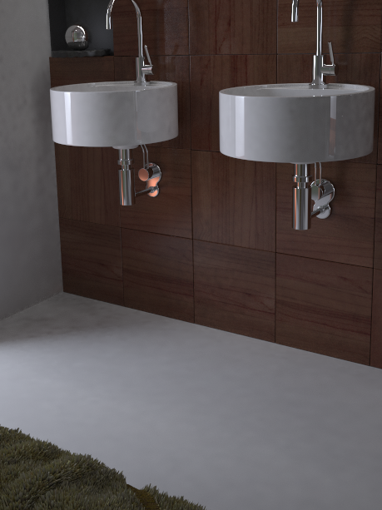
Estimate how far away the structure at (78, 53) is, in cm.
273.2
